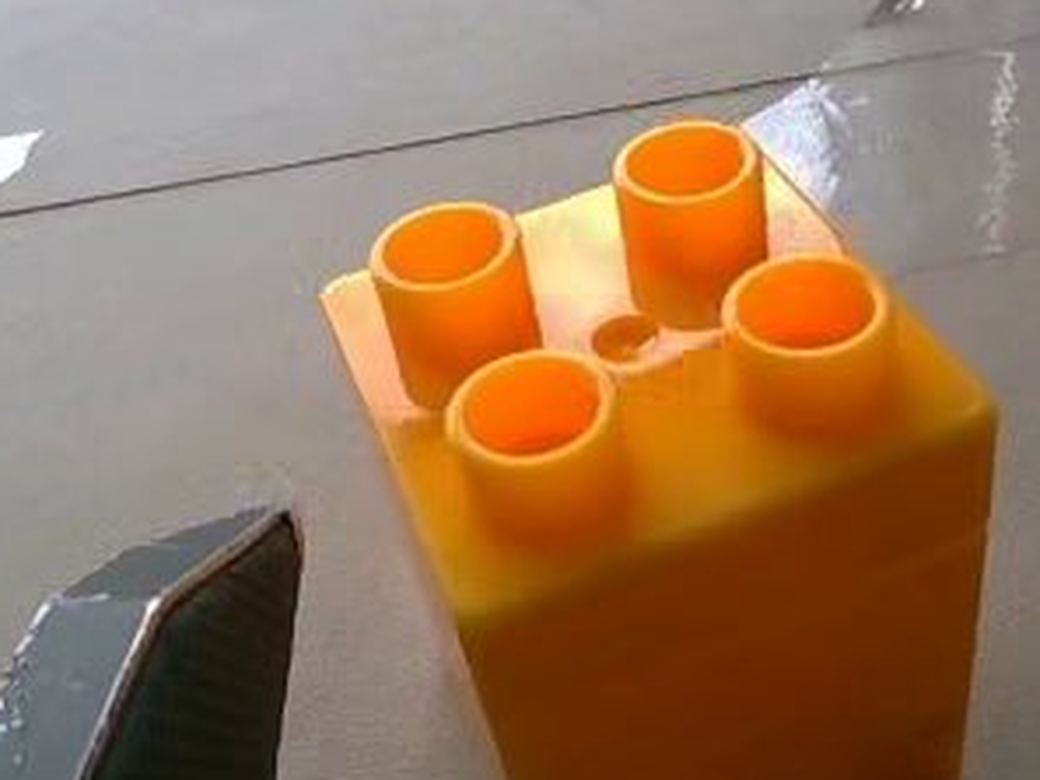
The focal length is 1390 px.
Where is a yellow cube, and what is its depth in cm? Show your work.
Pixel: (691, 463)
Edges: (446, 599), (986, 394)
Apparent size = sqrt((986 - 446)**2 + (599 - 394)**2) = 578 px
Physical size ~ 3.4 cm
Distance from the camera = focal length * physical size / apparent size = 1390 * 3.4 / 578 = 8.2 cm
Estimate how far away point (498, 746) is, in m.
0.088
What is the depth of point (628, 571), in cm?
7.9
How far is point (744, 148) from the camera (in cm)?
9.3
